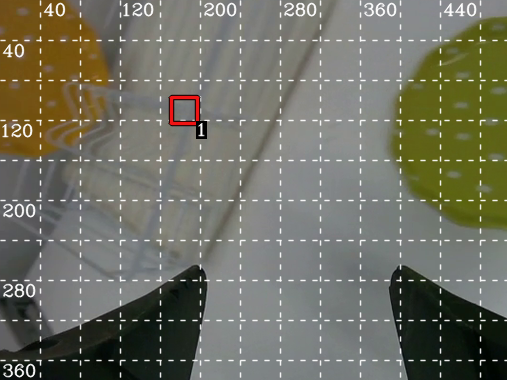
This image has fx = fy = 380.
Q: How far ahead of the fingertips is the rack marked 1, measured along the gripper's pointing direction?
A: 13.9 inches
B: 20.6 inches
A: A: 13.9 inches
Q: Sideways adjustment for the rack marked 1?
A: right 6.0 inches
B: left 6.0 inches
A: B: left 6.0 inches
